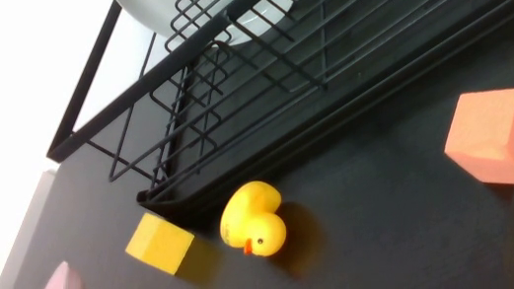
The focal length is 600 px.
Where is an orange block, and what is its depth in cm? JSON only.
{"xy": [498, 136], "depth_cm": 31.1}
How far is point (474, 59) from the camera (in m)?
0.41
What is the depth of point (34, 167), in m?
0.93
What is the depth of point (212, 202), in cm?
52.1
